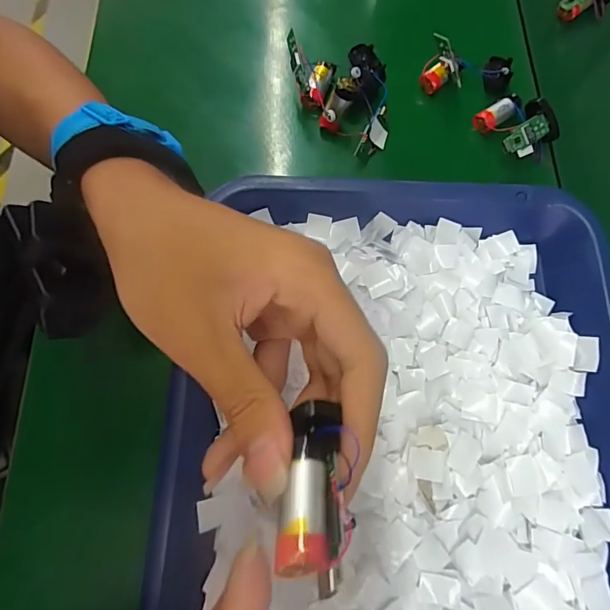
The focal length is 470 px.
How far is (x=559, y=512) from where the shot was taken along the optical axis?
257 mm

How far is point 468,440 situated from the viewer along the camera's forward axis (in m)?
0.27

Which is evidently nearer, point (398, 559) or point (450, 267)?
point (398, 559)

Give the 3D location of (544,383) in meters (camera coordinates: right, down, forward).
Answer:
(0.142, 0.044, 0.270)

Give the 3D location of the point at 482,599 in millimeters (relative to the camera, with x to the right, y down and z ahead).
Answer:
(92, 145, 252)

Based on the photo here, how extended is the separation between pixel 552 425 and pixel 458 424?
5.5cm

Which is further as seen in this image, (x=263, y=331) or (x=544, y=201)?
(x=544, y=201)

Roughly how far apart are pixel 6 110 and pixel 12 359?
0.535 feet

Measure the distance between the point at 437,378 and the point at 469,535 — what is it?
0.08m

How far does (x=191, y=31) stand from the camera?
1.118 feet

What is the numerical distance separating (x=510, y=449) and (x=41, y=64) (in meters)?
0.34

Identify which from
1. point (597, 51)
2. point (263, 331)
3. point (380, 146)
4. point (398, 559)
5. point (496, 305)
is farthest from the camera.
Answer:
point (597, 51)

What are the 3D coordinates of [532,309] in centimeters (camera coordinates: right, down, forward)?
(14.4, 0.1, 28.2)

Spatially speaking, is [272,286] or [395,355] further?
[395,355]

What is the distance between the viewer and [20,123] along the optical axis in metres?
0.28

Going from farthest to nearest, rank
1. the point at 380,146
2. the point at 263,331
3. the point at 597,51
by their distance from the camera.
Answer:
the point at 597,51
the point at 380,146
the point at 263,331

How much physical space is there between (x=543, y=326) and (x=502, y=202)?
3.18 inches

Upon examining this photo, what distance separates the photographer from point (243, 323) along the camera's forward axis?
181 millimetres

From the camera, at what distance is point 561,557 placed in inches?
10.06

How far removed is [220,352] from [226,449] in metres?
0.04

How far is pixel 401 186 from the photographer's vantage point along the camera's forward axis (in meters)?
0.28

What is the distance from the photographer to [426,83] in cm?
31.6

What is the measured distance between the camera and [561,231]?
28.1cm
